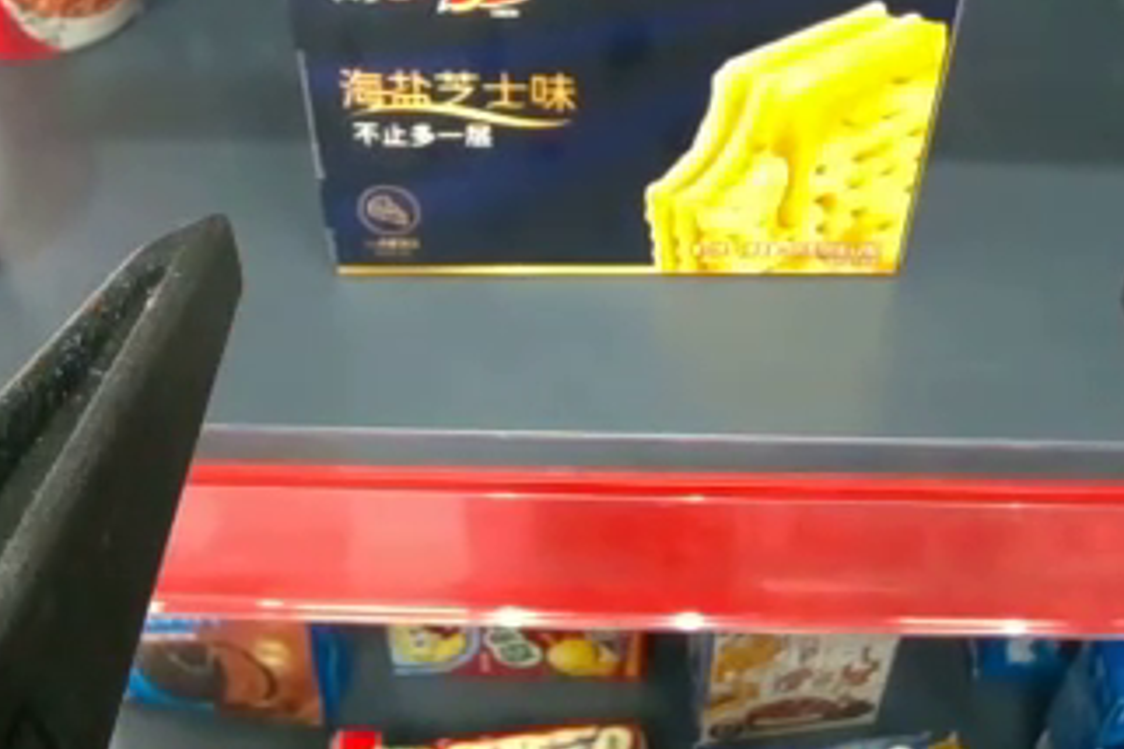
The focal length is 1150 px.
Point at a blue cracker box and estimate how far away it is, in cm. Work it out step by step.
Position in the image: (628, 50)
Opposite edges: (304, 67), (945, 76)
Span in pixels = sqrt((945 - 304)**2 + (76 - 67)**2) = 641 px
Actual span ~ 15.6 cm
Distance = focal length * actual span / span in pixels = 1150 * 15.6 / 641 = 28.0 cm
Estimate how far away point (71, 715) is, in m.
0.085
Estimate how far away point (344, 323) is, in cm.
30.0
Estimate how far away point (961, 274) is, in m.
0.316
